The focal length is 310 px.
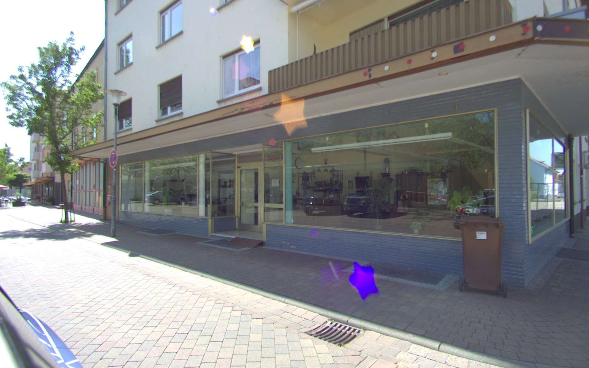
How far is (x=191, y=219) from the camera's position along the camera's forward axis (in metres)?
10.3

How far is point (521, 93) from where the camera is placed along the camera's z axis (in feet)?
15.3

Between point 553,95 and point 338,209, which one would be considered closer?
point 553,95

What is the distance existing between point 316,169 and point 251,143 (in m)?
5.23

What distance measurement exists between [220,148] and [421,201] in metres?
7.06

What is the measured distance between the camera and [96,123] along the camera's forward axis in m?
16.6

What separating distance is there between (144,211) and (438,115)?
1150 cm

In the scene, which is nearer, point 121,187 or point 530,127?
point 530,127

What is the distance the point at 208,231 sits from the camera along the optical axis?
976 centimetres

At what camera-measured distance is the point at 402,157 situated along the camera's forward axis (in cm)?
1168

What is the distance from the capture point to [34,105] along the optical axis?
566 inches

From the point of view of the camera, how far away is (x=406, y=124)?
5.98m

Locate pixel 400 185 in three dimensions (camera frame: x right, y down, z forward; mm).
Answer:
(4019, 86, 11108)

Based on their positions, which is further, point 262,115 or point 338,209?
point 338,209

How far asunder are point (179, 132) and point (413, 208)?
26.7 ft

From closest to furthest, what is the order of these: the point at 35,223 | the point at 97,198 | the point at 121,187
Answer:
the point at 121,187 → the point at 35,223 → the point at 97,198

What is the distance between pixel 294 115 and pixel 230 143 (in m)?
2.70

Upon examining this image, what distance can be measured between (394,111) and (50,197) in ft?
144

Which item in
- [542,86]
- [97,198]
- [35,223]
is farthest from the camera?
[97,198]

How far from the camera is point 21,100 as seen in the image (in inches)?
548

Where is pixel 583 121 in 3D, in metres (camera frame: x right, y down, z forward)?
(7.52, -1.52, 7.85)

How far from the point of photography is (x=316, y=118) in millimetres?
7132

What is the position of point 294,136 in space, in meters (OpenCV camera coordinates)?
(0.11, -1.11, 7.43)
